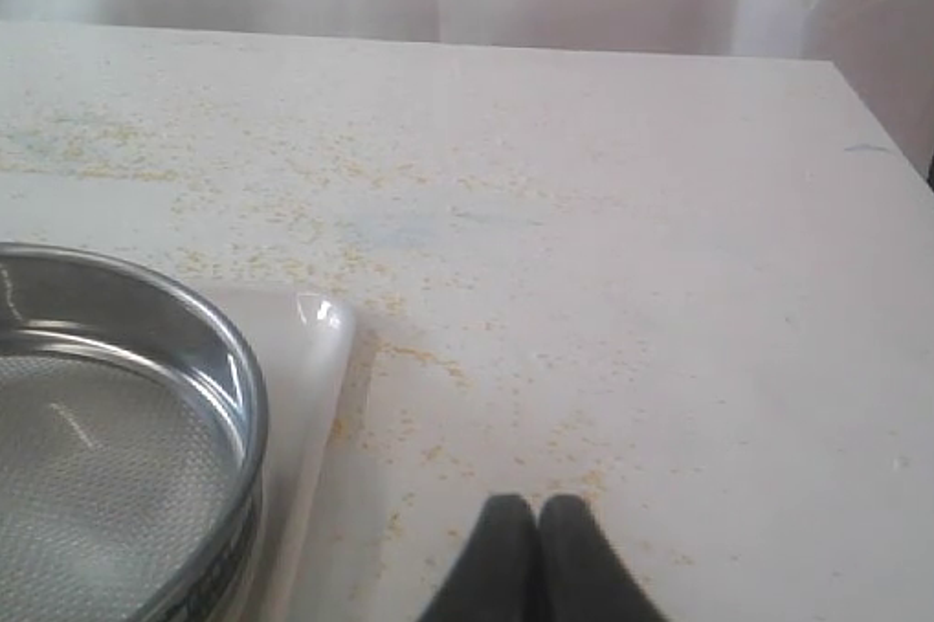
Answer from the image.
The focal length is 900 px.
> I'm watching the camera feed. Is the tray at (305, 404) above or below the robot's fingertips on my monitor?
above
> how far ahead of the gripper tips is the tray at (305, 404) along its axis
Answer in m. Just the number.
0.226
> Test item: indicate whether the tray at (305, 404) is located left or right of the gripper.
left
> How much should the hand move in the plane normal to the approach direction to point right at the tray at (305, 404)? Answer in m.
left: 0.084, down: 0.081
